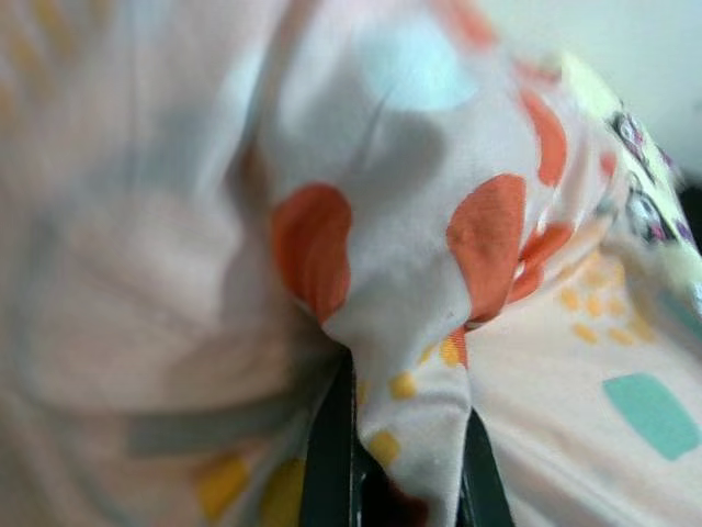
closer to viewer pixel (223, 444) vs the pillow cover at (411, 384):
The pillow cover at (411, 384).
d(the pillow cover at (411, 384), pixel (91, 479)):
0.064 m.
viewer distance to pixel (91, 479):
0.084 m.
